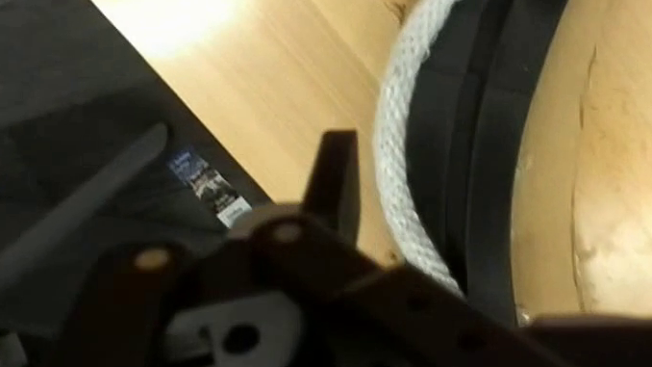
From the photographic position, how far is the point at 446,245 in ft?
1.356

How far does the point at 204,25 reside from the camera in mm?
490

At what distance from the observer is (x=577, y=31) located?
0.349 metres

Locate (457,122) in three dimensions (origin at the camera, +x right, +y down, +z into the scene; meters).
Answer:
(0.071, -0.033, 0.378)

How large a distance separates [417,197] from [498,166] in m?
0.051

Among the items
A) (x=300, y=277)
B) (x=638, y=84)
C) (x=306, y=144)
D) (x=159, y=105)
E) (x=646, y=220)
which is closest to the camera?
(x=300, y=277)

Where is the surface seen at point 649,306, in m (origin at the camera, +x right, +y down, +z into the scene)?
(0.229, 0.089, 0.482)

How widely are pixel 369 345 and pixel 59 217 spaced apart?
4.179 ft

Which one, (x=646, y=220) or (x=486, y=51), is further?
(x=646, y=220)

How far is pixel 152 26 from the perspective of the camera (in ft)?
1.650

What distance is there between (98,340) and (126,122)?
1.683 metres

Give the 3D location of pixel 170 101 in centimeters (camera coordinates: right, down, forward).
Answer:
(-34.2, -18.6, 165.1)

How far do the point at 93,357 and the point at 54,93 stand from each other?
69.22 inches

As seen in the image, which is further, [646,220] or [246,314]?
[646,220]

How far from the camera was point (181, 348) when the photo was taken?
0.094m

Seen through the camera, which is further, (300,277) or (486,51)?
(486,51)

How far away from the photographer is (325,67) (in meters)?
0.476

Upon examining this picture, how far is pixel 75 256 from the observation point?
170.4cm

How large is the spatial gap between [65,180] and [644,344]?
1.883 meters

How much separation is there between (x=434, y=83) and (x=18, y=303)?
54.17 inches

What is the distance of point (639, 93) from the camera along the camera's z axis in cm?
41.7

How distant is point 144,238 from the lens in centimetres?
178.2

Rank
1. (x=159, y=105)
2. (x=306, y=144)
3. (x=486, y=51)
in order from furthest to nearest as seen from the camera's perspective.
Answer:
1. (x=159, y=105)
2. (x=306, y=144)
3. (x=486, y=51)
